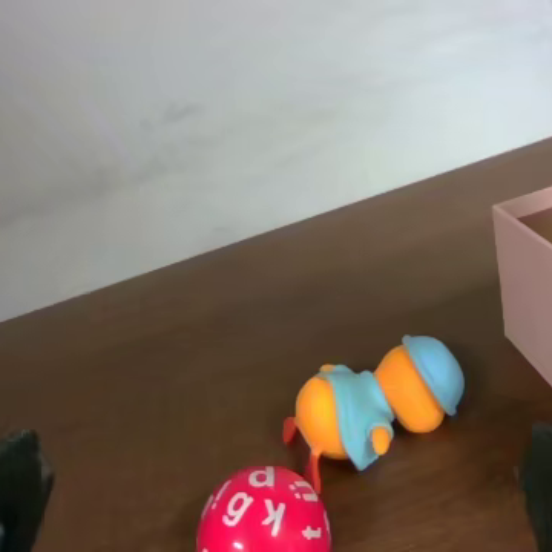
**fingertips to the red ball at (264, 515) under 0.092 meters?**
no

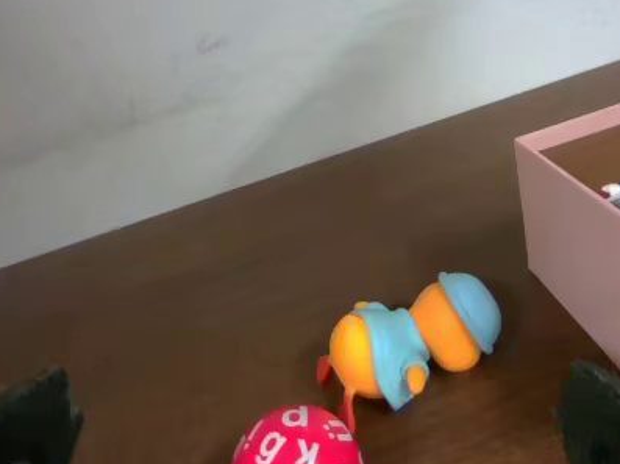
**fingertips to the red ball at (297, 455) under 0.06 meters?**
no

